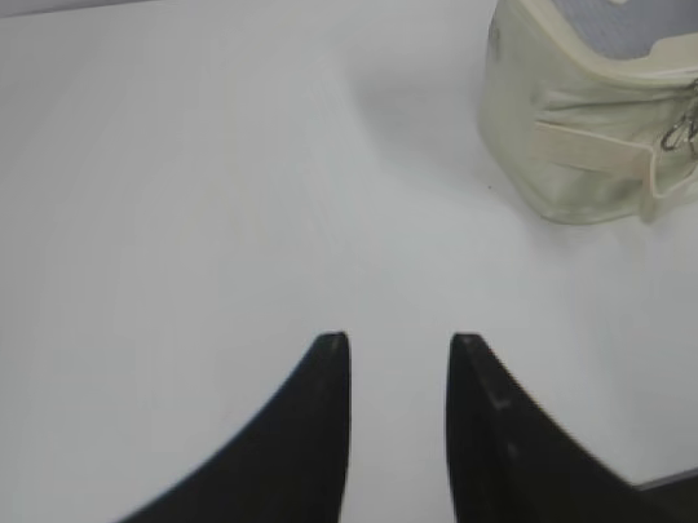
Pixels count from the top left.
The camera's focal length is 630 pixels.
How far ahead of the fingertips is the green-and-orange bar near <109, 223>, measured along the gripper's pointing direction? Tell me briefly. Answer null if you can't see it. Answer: null
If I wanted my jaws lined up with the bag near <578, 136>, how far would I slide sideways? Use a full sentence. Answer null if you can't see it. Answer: The lateral move that lines the hand up with the bag near <578, 136> is 11.6 cm to the right.
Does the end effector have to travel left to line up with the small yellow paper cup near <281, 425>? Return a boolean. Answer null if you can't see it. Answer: null
